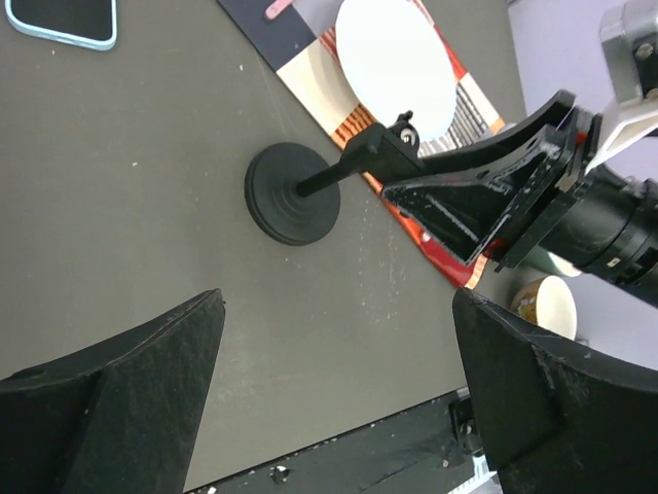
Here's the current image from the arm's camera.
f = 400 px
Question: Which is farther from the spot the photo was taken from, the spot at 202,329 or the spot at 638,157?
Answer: spot at 638,157

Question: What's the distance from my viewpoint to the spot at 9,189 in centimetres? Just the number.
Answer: 29.8

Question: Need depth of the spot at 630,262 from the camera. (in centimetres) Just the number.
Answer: 22.6

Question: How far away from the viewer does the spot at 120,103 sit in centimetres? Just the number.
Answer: 35.3

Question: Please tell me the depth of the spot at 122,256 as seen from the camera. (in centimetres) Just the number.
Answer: 33.6

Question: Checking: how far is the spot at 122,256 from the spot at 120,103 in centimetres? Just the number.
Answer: 13.7

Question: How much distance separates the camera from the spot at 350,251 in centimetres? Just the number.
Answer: 47.5

